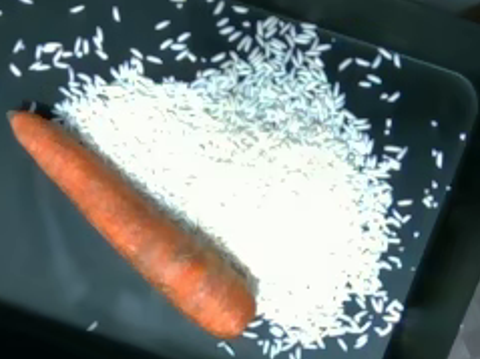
How far does the carrot extend at its longest in millimeters?
Answer: 133 mm
width check, the carrot vs 13 mm: is it wider
Yes or no?
Answer: Yes
Compute the depth of the carrot in camera coordinates. Give it in millimeters.
Answer: 265 mm
